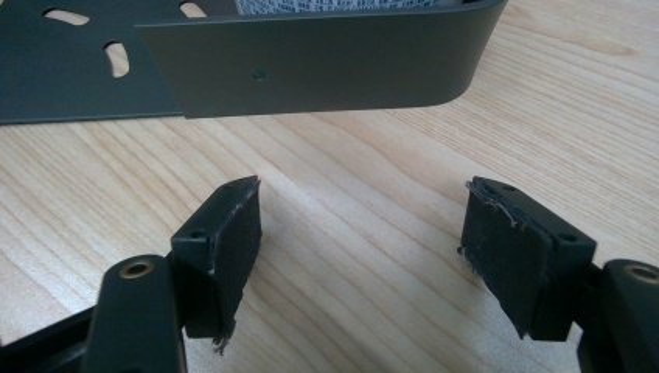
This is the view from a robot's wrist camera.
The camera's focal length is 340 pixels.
More than 0.28 metres between the camera and the point at (591, 215)? Answer yes or no.
=> no
Depth to the point at (131, 142), please.
=> 0.127 metres
For this image, determine the depth of the point at (381, 104).
=> 0.133 metres
Is the point at (481, 149) more than 0.05 metres from where the picture was taken? Answer yes or no.
=> yes
From the viewpoint of this shot, is the point at (599, 148) under 0.091 metres away? Answer yes or no.
=> no
Depth to the point at (275, 207), please.
=> 0.114 metres
camera to the point at (282, 78) distance pls
=> 0.118 metres
